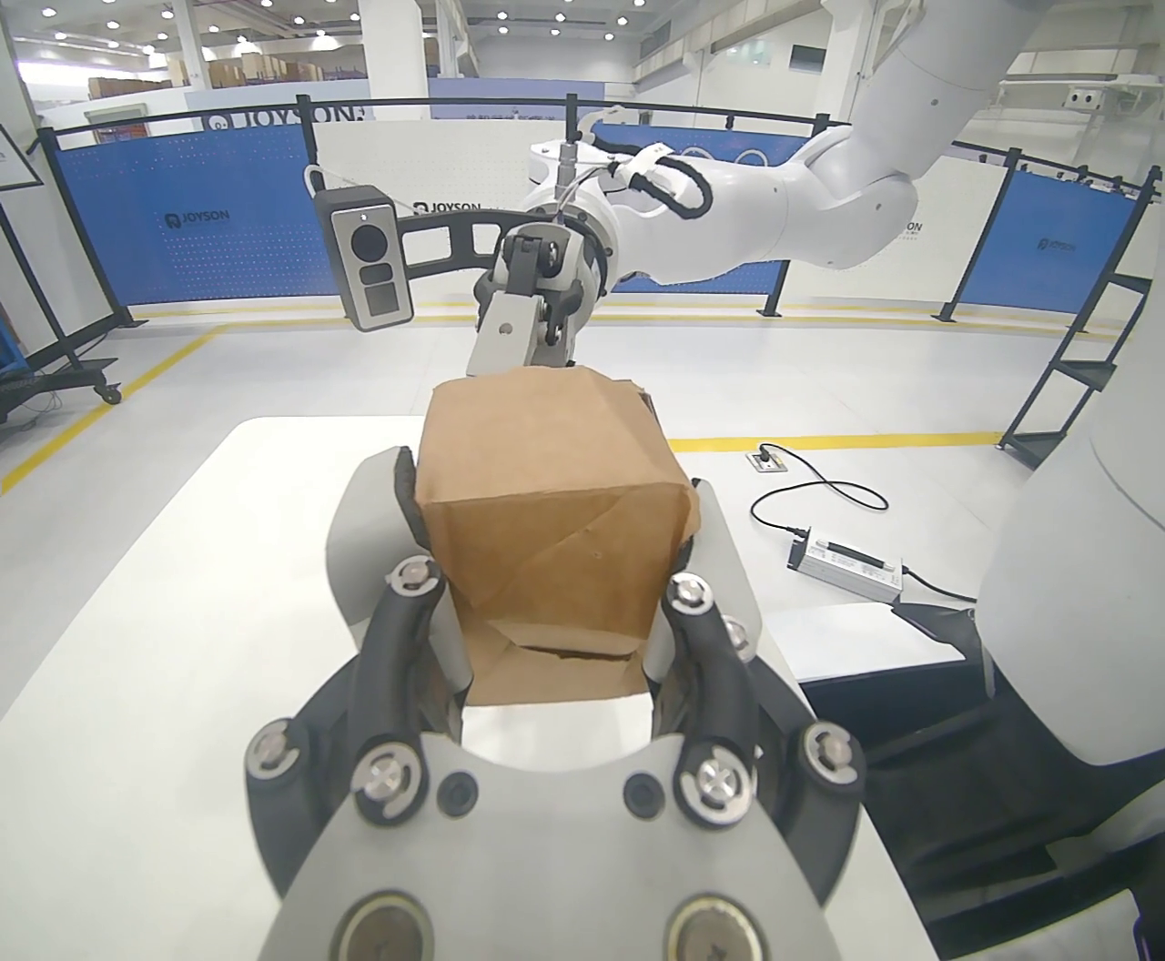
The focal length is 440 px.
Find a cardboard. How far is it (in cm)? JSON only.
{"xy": [556, 501], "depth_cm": 9.8}
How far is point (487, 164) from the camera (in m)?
2.39
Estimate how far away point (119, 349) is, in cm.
240.3
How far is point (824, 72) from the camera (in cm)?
337.9
